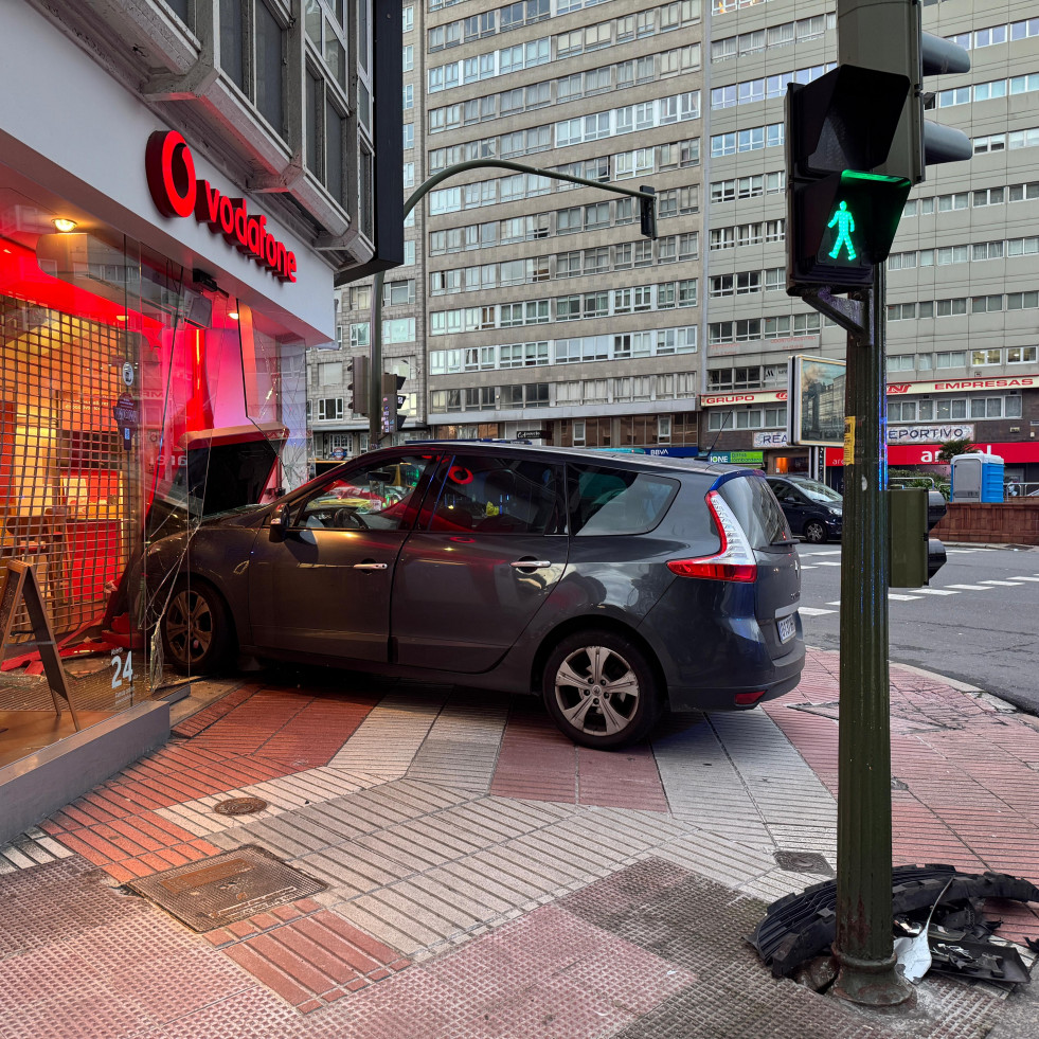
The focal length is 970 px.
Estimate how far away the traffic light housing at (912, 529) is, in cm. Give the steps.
Edges: (916, 487), (916, 587)
Real size ≈ 29.2 cm
Size in pixels = 587 − 487 = 100 px
Distance = focal length × real size / size in pixels = 970 × 29.2 / 100 = 283.2 cm
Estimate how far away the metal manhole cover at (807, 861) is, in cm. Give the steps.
Edges: (774, 858), (831, 866)
Real size ≈ 23.5 cm
Size in pixels = √((831 − 774)² + (866 − 858)²) = 58 px
Distance = focal length × real size / size in pixels = 970 × 23.5 / 58 = 393.0 cm
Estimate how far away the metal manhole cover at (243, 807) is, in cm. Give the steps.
Edges: (213, 808), (267, 803)
Real size ≈ 24.1 cm
Size in pixels = √((267 − 213)² + (808 − 803)²) = 54 px
Distance = focal length × real size / size in pixels = 970 × 24.1 / 54 = 432.9 cm
